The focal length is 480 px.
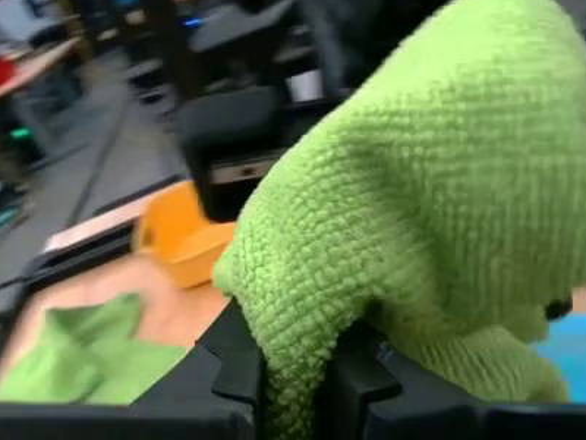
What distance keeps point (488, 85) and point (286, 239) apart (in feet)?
0.133

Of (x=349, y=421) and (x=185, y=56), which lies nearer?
(x=349, y=421)

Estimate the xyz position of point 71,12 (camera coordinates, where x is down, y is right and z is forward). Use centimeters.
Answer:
(-216.3, -231.0, 471.4)

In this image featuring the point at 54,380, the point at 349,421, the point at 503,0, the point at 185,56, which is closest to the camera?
the point at 349,421

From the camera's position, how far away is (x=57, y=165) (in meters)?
4.580

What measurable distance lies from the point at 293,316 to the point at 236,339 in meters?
0.010

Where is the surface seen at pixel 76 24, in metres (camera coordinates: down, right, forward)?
(-2.070, -2.282, 4.790)

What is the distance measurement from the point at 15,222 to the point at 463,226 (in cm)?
430.3

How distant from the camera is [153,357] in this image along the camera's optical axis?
0.513 metres

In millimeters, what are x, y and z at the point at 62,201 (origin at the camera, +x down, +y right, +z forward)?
(-149, -1868, 3649)

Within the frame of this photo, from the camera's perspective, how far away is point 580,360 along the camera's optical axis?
1.063ft

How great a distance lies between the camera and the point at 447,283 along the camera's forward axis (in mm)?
87

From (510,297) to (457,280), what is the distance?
1.1 centimetres

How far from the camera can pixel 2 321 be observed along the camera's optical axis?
0.663m

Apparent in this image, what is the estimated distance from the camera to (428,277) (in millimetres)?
85

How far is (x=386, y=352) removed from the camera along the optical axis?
0.237 ft

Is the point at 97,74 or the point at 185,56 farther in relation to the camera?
the point at 97,74

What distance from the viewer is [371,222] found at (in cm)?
8.3

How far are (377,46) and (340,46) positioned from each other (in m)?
0.033

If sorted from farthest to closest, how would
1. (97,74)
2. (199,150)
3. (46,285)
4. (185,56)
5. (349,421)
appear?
1. (97,74)
2. (46,285)
3. (185,56)
4. (199,150)
5. (349,421)

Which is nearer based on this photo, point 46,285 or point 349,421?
point 349,421

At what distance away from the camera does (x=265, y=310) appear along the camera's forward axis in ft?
0.262
